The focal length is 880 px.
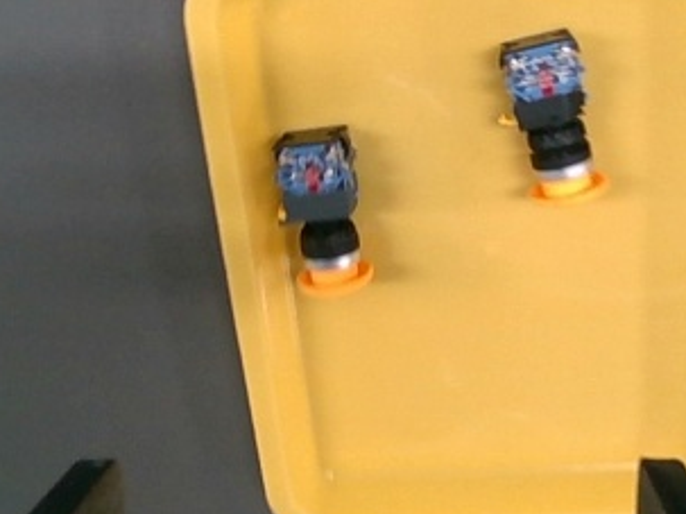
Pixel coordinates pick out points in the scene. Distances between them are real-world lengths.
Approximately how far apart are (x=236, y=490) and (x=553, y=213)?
255 mm

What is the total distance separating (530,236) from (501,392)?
96mm

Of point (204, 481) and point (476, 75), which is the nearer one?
point (476, 75)

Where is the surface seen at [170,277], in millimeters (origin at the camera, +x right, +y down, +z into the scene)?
(-92, 10, 487)

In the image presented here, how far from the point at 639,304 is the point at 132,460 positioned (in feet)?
1.01

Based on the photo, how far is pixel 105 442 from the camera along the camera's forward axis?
53.9cm

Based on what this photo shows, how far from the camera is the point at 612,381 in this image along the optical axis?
0.48 m

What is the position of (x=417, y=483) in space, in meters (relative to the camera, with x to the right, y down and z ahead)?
(0.044, 0.130, 0.517)

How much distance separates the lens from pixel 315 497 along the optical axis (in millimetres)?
515

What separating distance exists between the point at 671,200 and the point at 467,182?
4.07 inches

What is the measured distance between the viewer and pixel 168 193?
0.47 metres

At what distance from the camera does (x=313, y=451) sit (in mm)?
515

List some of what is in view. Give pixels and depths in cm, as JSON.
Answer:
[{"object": "yellow tray", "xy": [506, 383], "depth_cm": 48.6}]

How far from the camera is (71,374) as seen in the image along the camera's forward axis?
1.711 feet

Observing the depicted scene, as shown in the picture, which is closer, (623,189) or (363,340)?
(623,189)

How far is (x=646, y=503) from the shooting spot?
140mm

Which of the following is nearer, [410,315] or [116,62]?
[116,62]

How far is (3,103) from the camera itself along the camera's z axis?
45.5 cm
